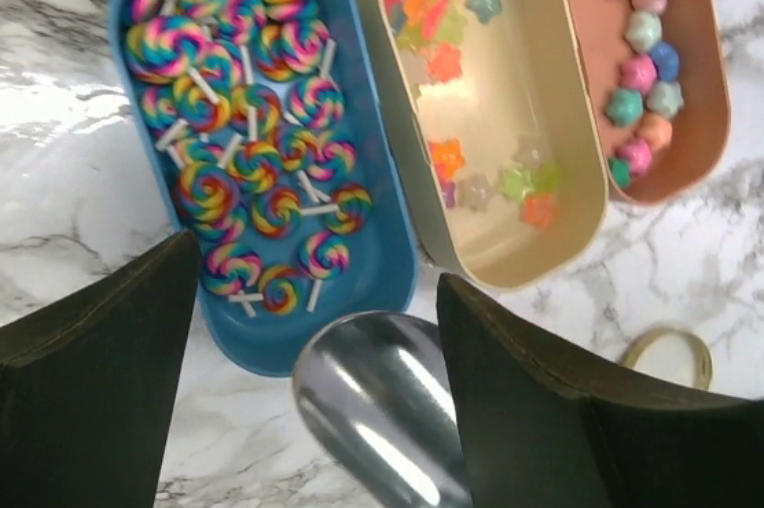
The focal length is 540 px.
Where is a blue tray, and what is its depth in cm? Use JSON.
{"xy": [378, 197], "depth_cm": 27.0}
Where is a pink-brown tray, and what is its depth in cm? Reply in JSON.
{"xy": [697, 89], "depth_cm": 33.0}
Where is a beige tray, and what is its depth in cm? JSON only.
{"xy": [504, 240], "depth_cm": 31.9}
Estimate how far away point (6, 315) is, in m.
0.239
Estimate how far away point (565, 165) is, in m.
0.314
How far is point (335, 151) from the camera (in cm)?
26.9
